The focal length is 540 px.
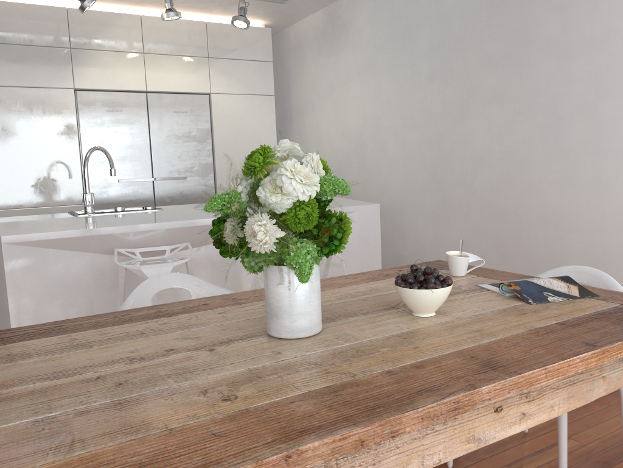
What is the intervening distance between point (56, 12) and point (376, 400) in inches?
172

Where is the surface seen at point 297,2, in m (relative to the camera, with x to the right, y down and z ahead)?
(-0.12, -1.94, 4.54)

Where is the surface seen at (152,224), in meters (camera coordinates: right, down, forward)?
(-0.82, -0.05, 2.77)

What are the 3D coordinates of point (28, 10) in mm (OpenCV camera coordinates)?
(-2133, -1688, 4073)

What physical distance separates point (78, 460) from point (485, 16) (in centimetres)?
326

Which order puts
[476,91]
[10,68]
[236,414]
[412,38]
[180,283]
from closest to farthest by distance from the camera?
[236,414] → [180,283] → [476,91] → [412,38] → [10,68]

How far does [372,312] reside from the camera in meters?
1.41

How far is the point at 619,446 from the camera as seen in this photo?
2079 millimetres

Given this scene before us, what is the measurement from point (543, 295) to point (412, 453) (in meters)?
0.75

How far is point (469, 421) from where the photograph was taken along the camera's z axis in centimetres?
97

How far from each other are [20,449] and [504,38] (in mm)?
3148

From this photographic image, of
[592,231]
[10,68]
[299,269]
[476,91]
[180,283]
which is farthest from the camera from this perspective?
[10,68]

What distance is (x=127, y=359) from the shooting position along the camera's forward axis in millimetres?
1126

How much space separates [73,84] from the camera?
4287 mm

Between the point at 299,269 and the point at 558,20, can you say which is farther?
the point at 558,20

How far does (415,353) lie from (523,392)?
22cm

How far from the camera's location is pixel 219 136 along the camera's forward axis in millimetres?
4902

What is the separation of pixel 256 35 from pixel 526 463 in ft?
13.9

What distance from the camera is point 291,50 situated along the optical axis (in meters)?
5.30

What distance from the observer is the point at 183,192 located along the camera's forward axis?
4.79 m

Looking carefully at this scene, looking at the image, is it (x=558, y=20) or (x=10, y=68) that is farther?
(x=10, y=68)

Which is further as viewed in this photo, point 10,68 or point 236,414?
point 10,68

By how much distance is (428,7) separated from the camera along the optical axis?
3.62m
